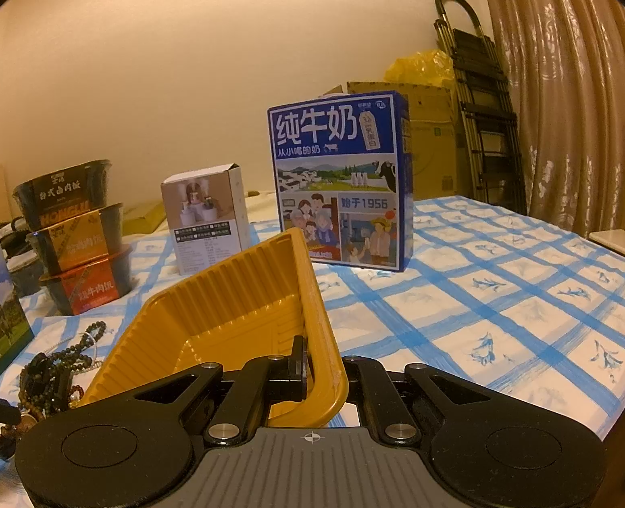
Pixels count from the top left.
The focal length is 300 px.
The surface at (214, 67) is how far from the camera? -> 1.107 metres
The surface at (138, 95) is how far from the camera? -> 1.045 metres
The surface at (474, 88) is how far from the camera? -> 1.307 metres
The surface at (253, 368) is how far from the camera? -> 0.088 metres
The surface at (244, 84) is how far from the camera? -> 1.168 metres
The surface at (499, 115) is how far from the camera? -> 1.353 metres
